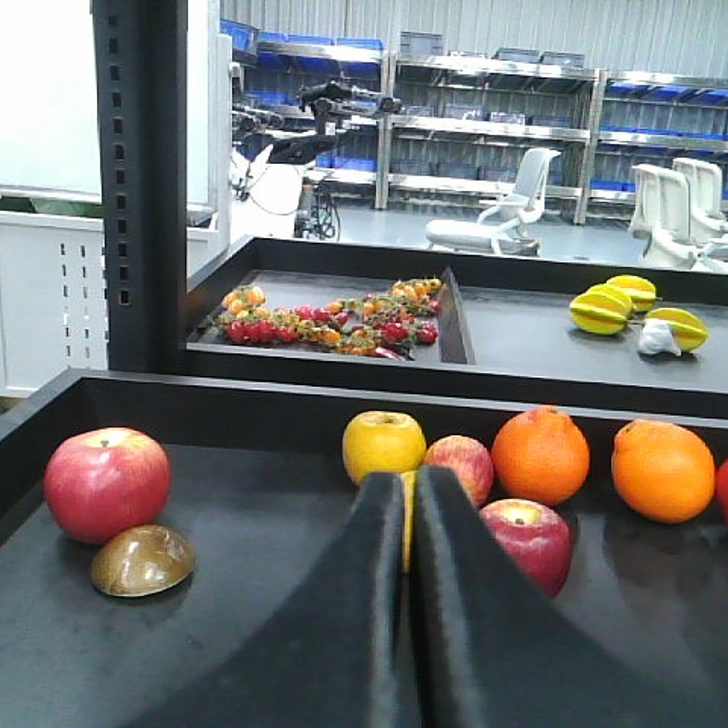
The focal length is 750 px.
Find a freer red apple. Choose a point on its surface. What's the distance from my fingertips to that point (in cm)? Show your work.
Where the fingertips would meet: pixel (405, 517), depth ≈ 12.0 cm
Freer red apple: pixel (528, 530), depth ≈ 55.5 cm
Forward = object depth - fingertip depth = 55.5 - 12.0 = 43.5 cm
Right of the fingertips ≈ 9.2 cm
Down from the fingertips ≈ 11.7 cm
Total distance = √(forward² + right² + down²) = √(43.5² + 9.2² + 11.7²) = 46.0 cm
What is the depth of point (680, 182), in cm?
272.9
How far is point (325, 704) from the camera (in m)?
0.061
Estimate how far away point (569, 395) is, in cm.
87.5
